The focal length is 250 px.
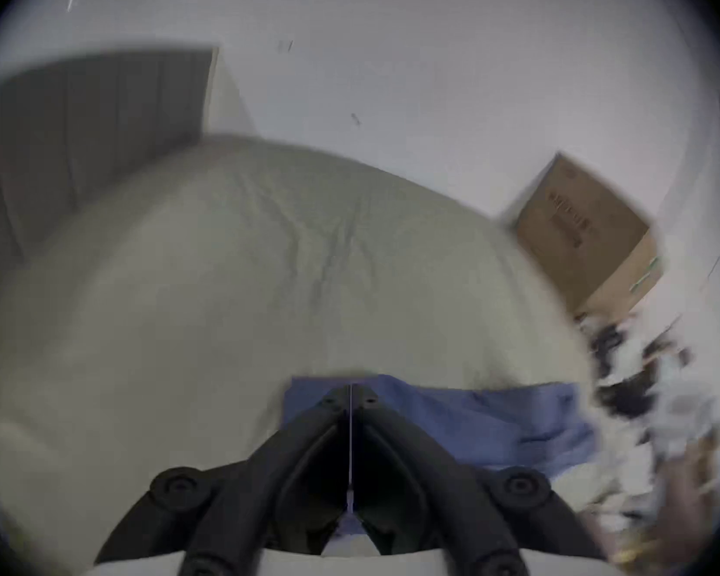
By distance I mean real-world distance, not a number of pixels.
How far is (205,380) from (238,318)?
0.086 meters

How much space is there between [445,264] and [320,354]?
38.9cm

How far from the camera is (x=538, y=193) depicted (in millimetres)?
965

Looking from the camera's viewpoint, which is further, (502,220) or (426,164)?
(502,220)

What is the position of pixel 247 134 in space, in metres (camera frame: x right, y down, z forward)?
(-0.451, -0.624, 0.809)

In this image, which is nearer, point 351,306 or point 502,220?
point 351,306

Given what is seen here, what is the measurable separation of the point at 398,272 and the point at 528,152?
0.967 m

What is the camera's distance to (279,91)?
2.268 ft

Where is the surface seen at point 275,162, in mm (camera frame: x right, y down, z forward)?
(-250, -376, 652)

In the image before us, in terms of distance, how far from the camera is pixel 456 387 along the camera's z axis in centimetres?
32.1

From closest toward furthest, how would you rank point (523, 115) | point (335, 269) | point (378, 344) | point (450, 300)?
point (378, 344)
point (335, 269)
point (450, 300)
point (523, 115)

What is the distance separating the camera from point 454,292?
0.481m

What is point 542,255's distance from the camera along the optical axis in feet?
3.067

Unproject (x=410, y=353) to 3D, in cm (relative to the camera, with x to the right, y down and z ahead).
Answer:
(7.1, 9.1, 33.3)

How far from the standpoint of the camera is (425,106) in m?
0.745

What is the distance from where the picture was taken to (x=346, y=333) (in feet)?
1.039

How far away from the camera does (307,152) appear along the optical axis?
31.76 inches

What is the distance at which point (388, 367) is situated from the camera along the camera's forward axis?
0.994 ft

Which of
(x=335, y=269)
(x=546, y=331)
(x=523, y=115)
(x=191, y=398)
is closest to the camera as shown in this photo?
(x=191, y=398)

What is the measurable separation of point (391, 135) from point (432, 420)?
0.937 m

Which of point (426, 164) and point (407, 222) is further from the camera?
point (426, 164)

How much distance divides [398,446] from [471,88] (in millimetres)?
1087

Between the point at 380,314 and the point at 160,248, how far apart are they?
1.151 feet
